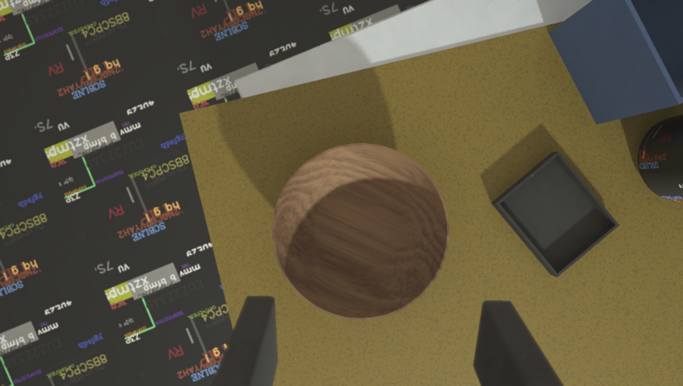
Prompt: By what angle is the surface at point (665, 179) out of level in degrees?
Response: about 90 deg

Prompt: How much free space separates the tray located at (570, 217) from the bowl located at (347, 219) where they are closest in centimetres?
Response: about 5.2 centimetres

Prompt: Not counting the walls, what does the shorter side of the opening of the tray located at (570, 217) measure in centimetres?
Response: about 5.7 centimetres

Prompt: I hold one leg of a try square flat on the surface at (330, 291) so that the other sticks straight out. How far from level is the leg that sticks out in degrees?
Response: about 35 deg

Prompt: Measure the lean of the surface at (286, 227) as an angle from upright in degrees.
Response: about 31 deg

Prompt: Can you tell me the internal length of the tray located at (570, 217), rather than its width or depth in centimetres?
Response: about 6.9 centimetres

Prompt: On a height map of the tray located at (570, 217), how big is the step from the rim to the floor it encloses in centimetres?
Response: about 0.8 centimetres

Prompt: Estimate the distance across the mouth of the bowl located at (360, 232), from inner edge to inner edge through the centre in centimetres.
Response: about 11.8 centimetres

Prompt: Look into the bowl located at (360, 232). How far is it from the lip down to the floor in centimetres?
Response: about 3.9 centimetres

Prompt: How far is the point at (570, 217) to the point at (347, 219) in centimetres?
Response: about 17.3 centimetres

